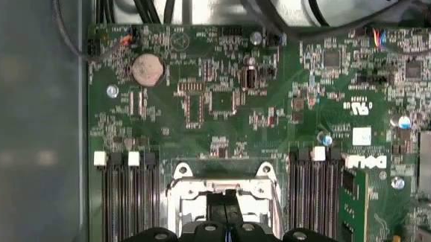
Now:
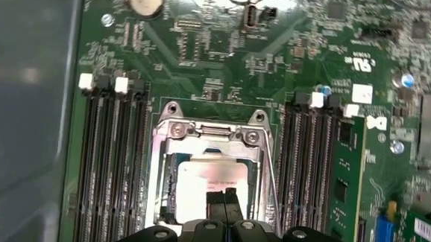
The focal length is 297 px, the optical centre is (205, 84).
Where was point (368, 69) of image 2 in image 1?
[366, 112]
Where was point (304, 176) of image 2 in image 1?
[312, 223]
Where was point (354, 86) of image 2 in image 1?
[354, 129]
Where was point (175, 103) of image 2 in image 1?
[185, 164]
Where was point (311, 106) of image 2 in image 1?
[314, 159]
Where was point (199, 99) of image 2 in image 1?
[207, 157]
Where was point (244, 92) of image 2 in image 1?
[250, 147]
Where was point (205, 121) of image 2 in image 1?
[215, 179]
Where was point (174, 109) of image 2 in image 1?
[184, 169]
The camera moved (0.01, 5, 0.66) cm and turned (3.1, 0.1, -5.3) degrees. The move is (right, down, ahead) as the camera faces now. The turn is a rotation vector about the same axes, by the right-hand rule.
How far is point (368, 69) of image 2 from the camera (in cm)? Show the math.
Same point in image 1: (366, 112)
Lens distortion: small
Corrected for the turn = (366, 112) rotated by (-3.1, -0.1, 5.3) degrees = (363, 143)
Disparity in y = 143 - 69 = 74 px
Pixels from centre = 143 - 84 = 59 px
Depth = (focal length · move down - pixels from centre · move ahead) / disparity = (297 · 5 - 59 · 0.66) / 74 = (1485 - 38.94) / 74 = 1446.06 / 74 = 19.5 cm
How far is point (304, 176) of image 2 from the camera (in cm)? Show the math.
Same point in image 1: (312, 223)
Lens distortion: small
Corrected for the turn = (312, 223) rotated by (-3.1, -0.1, 5.3) degrees = (300, 253)
Disparity in y = 253 - 176 = 77 px
Pixels from centre = 253 - 84 = 169 px
Depth = (focal length · move down - pixels from centre · move ahead) / disparity = (297 · 5 - 169 · 0.66) / 77 = (1485 - 111.54) / 77 = 1373.46 / 77 = 17.8 cm
